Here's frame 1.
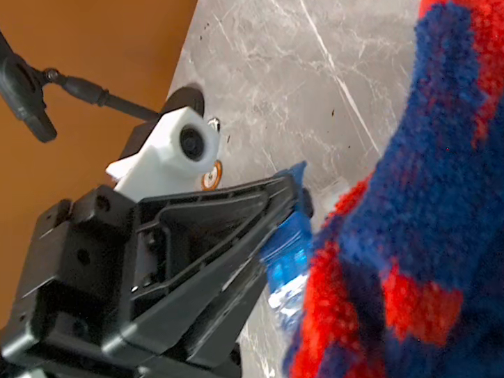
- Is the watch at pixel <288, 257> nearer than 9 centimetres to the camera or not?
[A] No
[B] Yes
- A
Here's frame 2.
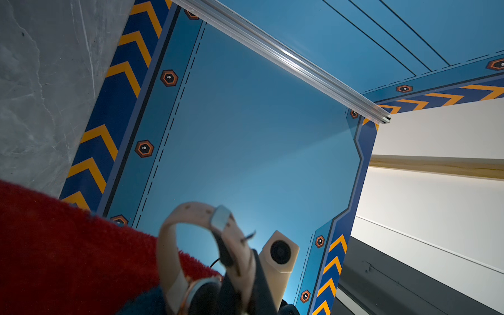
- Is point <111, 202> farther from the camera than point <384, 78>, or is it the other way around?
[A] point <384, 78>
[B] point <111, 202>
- A
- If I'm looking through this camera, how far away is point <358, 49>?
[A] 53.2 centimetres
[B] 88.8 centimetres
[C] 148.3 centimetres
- A
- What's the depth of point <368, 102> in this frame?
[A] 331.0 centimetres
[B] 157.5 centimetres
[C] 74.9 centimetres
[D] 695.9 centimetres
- C
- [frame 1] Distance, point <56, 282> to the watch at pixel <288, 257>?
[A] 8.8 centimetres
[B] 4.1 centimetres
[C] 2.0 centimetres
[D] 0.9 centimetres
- A
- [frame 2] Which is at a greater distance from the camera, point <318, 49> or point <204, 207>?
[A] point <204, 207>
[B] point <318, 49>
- B
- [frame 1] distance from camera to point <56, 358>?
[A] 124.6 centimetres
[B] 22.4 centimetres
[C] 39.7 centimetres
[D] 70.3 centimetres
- B
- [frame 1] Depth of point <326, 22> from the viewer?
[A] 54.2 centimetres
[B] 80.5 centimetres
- A
